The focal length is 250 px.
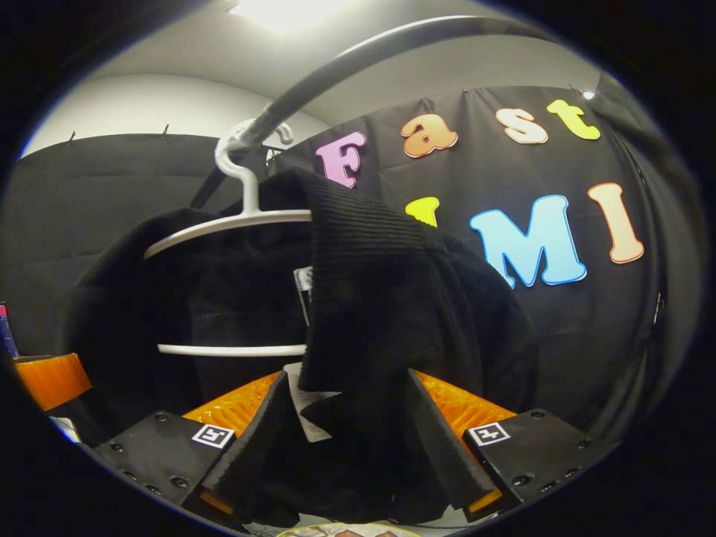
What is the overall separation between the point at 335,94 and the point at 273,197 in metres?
2.680

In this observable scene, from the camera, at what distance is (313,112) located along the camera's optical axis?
2.259 metres

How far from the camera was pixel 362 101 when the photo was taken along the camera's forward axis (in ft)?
6.931

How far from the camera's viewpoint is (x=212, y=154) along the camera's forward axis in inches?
41.00

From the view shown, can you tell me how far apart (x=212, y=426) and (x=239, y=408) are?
2.7 centimetres

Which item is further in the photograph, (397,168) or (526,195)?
(397,168)

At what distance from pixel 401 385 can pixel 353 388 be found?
31mm

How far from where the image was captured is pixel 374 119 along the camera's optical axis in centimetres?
92.9

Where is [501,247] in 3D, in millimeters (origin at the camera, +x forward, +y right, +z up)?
(672, 462, 77)

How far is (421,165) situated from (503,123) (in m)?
0.402

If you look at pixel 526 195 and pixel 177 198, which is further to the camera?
pixel 177 198

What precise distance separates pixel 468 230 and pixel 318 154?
2.866ft

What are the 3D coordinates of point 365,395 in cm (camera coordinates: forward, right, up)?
(12.8, 0.6, -8.8)

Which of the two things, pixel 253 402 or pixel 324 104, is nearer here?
pixel 253 402

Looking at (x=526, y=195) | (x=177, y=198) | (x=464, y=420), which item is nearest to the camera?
(x=464, y=420)

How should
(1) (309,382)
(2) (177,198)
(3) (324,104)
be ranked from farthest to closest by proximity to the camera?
1. (3) (324,104)
2. (2) (177,198)
3. (1) (309,382)

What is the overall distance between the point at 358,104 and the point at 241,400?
3.076 m

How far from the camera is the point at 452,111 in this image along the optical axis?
2.357 feet

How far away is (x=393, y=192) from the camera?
90.7 centimetres

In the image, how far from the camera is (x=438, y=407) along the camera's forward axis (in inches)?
3.76

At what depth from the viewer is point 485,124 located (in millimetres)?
654

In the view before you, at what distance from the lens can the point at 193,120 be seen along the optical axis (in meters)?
0.989

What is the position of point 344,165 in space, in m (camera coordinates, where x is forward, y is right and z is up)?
(1.033, -0.057, 0.551)
